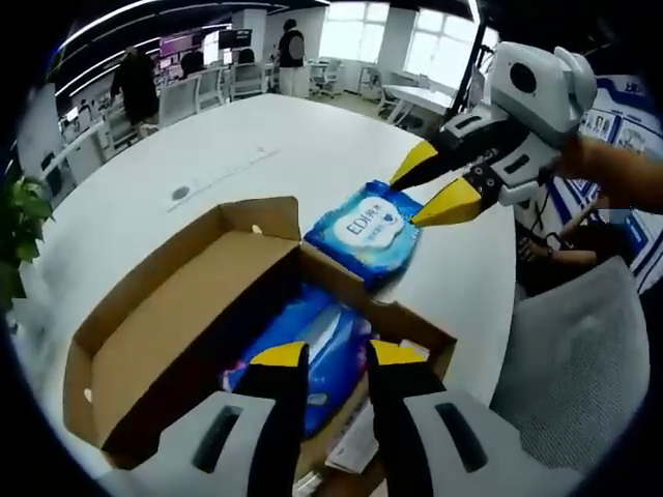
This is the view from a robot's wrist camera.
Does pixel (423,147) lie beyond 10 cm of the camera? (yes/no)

yes

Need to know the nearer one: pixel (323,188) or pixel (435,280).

pixel (435,280)

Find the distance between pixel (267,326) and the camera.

17.3 cm

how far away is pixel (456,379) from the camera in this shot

19.4 cm

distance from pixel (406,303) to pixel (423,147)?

18.4 cm

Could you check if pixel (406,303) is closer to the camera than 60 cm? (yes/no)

yes

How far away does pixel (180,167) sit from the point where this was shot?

38.8 cm

